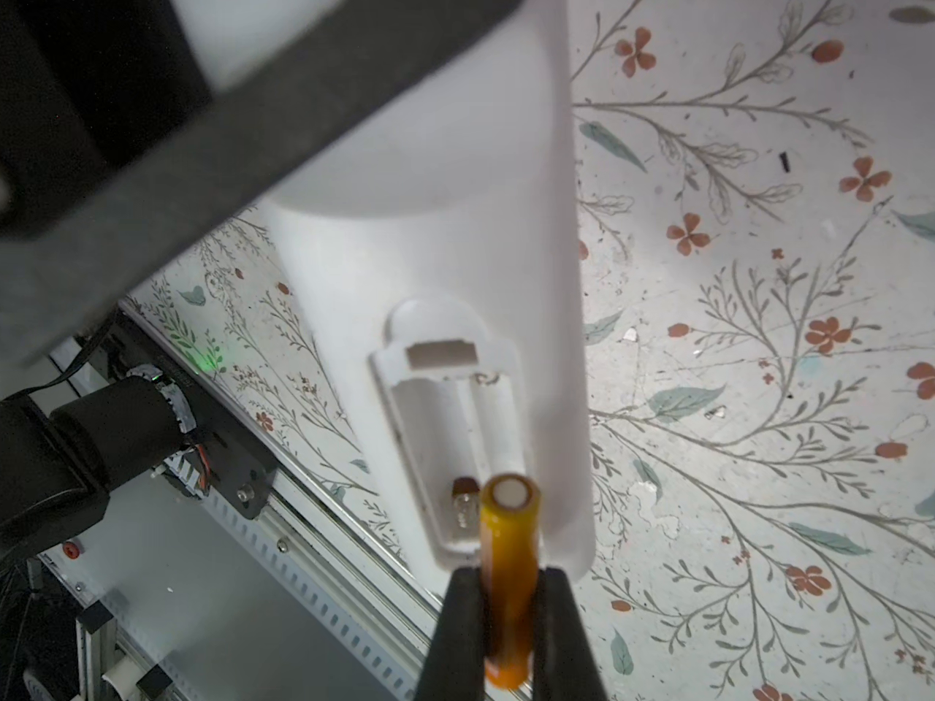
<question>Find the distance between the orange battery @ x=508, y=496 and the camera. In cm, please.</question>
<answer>Roughly 8.3 centimetres from the viewpoint.</answer>
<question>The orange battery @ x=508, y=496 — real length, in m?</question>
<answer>I'd put the orange battery @ x=508, y=496 at 0.040 metres.</answer>
